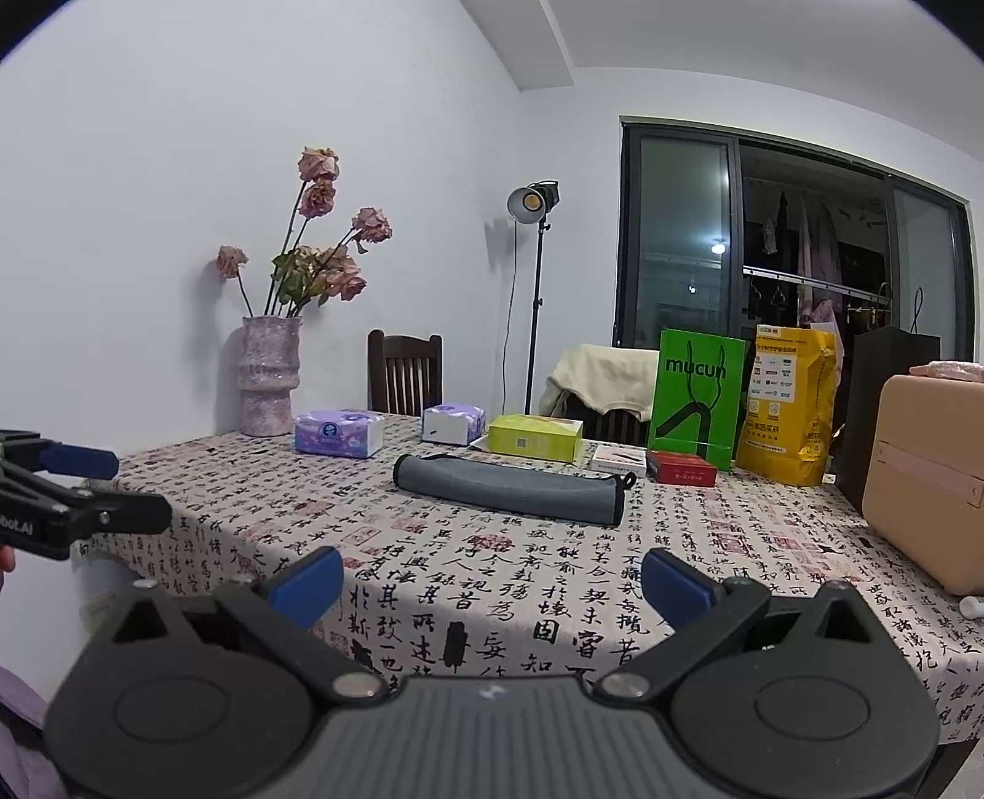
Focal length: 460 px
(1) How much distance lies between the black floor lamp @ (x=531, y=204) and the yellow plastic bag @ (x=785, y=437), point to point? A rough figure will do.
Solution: approx. 1.63 metres
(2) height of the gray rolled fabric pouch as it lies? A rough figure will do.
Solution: approx. 0.04 metres
